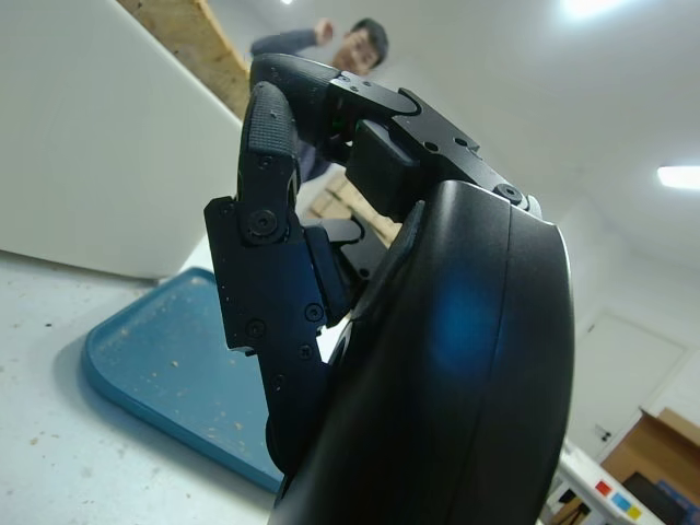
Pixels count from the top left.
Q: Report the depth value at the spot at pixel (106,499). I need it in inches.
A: ~5.2 inches.
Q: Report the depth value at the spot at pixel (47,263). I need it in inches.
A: ~9.0 inches.
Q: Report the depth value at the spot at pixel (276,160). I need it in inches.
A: ~3.2 inches.
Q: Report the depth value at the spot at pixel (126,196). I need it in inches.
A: ~9.2 inches.
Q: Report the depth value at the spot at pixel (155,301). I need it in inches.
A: ~10.7 inches.
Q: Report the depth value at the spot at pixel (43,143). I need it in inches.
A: ~7.1 inches.
